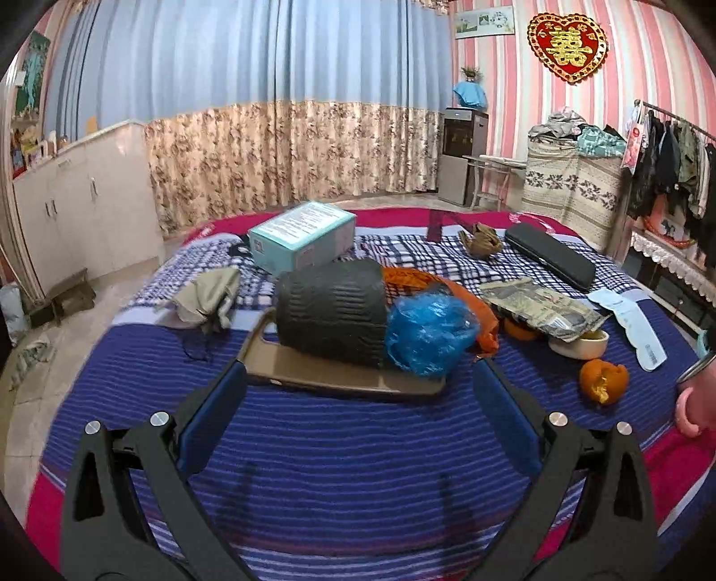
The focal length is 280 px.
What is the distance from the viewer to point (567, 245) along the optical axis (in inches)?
14.52

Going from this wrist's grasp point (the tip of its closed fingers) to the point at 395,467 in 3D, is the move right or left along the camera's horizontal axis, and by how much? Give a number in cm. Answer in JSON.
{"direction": "right", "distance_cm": 2.1}

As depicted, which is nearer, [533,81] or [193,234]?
[193,234]

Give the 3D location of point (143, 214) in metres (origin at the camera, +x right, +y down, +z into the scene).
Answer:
(-1.333, -0.437, 1.302)

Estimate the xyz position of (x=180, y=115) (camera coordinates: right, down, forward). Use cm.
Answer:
(-131.7, -125.0, 144.7)

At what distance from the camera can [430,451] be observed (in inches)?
5.34

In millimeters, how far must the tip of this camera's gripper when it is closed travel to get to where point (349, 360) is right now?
59

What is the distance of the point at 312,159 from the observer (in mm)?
2208

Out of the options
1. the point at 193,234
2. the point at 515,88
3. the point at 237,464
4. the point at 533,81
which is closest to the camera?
the point at 237,464

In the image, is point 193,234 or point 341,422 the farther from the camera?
point 193,234

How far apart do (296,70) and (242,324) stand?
7.658ft

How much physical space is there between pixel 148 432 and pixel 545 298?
304 millimetres

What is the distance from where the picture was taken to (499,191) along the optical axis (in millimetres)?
2304

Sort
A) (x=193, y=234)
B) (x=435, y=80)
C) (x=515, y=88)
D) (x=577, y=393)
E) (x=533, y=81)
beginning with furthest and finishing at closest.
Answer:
1. (x=435, y=80)
2. (x=515, y=88)
3. (x=533, y=81)
4. (x=193, y=234)
5. (x=577, y=393)

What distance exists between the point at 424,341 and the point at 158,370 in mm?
198

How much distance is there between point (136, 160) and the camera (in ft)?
3.75

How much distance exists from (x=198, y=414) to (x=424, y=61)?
3207 millimetres

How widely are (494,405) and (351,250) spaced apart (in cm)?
27.6

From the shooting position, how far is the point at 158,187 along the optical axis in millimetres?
1584

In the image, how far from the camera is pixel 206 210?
1925 millimetres

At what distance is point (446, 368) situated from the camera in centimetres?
16.2

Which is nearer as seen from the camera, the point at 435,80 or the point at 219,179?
the point at 219,179

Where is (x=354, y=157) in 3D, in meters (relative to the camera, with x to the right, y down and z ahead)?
(-0.033, -1.181, 2.389)

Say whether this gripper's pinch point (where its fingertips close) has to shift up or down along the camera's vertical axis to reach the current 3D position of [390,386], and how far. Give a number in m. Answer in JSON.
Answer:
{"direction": "down", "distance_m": 0.033}

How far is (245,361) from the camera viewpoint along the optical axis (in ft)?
0.62

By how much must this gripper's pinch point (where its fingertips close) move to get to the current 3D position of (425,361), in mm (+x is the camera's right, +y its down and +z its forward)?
(42, 13, 31)

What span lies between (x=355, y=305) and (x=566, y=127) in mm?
2167
